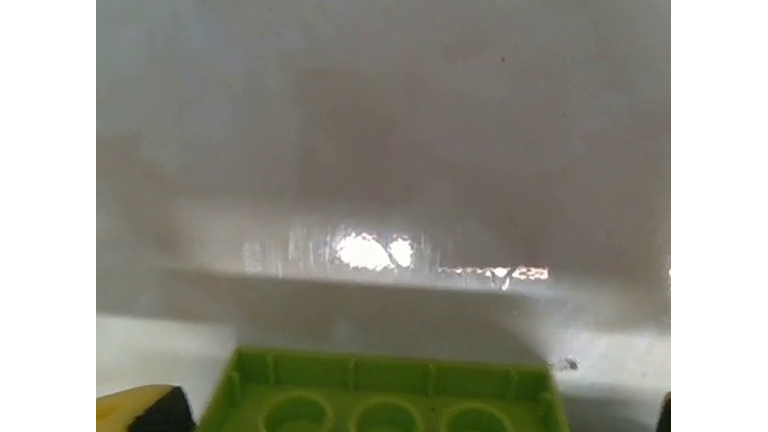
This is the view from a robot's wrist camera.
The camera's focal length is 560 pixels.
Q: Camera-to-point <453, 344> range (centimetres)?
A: Estimated at 11.0 cm.
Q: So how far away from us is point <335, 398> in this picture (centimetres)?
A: Depth: 10.2 cm.
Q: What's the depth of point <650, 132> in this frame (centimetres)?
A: That's 8.9 cm.
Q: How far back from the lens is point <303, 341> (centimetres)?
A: I'd say 11.3 cm.
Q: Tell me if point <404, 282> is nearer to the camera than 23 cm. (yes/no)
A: yes
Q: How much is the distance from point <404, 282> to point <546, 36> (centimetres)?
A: About 5.0 cm, straight-line.
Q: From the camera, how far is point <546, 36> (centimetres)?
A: It's 8.5 cm away.
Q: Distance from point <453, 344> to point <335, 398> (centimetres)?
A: Best guess: 2.5 cm.
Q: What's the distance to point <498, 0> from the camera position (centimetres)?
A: I'd estimate 8.3 cm.
